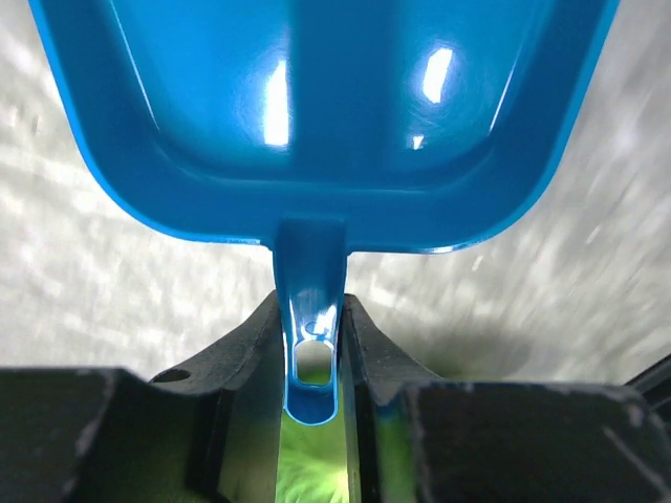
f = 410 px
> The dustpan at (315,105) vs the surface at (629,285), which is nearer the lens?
dustpan at (315,105)
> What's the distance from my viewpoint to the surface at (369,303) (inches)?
8.2
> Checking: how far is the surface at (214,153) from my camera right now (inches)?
4.8
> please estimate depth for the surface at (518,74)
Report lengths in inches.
4.2
